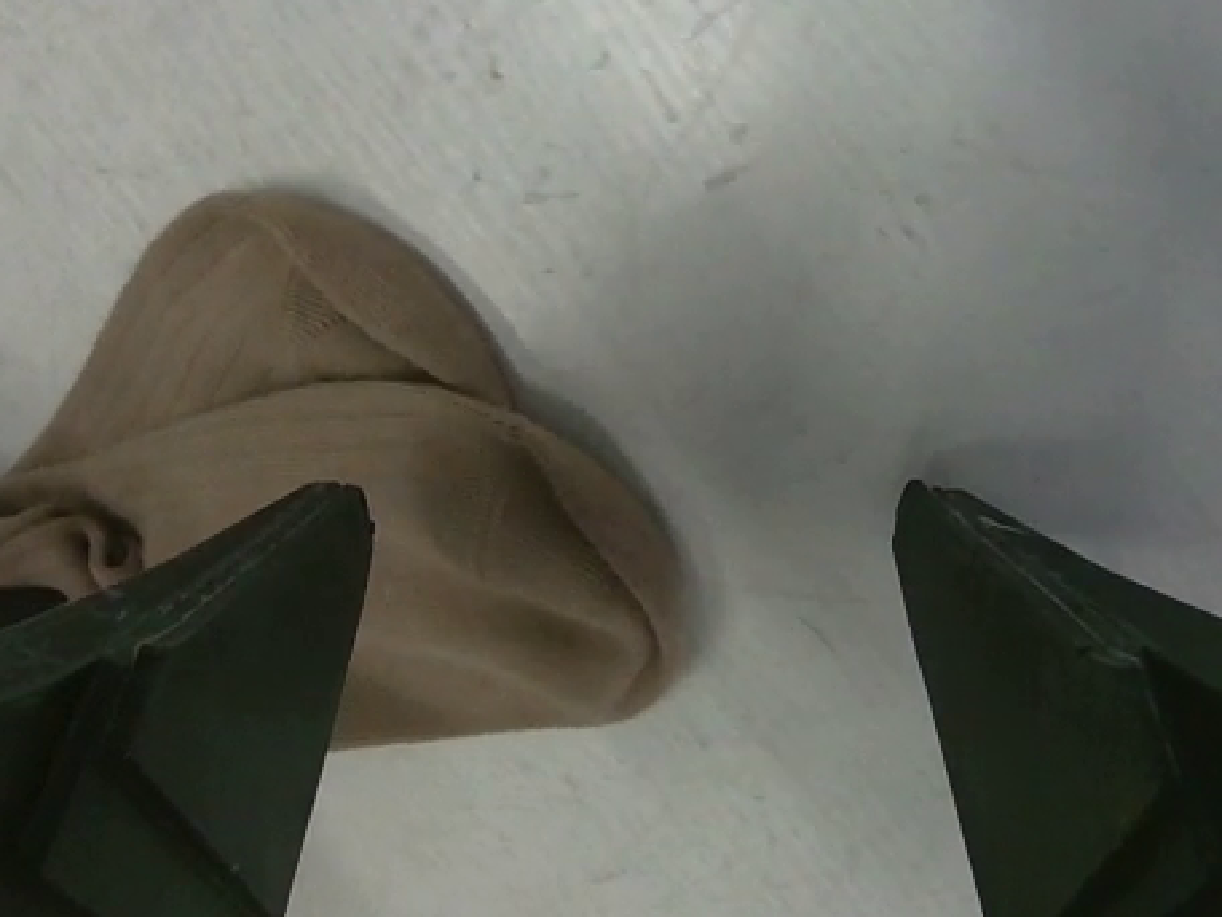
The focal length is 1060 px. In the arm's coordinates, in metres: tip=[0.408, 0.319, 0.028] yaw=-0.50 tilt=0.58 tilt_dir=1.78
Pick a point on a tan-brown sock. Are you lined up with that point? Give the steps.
Tan-brown sock: pixel (282, 352)
Spot straight below the gripper: (662, 401)
Offset right in the image: about -0.069 m
Offset up in the image: about -0.003 m
Image right, in the arm's axes = (cos(yaw), sin(yaw)) = (cos(-0.50), sin(-0.50)) = (0.878, -0.479)
Image up, in the arm's axes = (-sin(yaw), cos(yaw)) = (0.479, 0.878)
Move = offset right * image right + offset up * image up = -0.069 * (0.878, -0.479) + (-0.003) * (0.479, 0.878) = (-0.062, 0.030) m
Goal = tip + move = (0.408, 0.319) + (-0.062, 0.030) = (0.346, 0.349) m
Distance to move = sqrt((-0.062)^2 + 0.030^2) = 0.069 m
Lined up (within 0.02 m)? 0.069 >= 0.02, so no
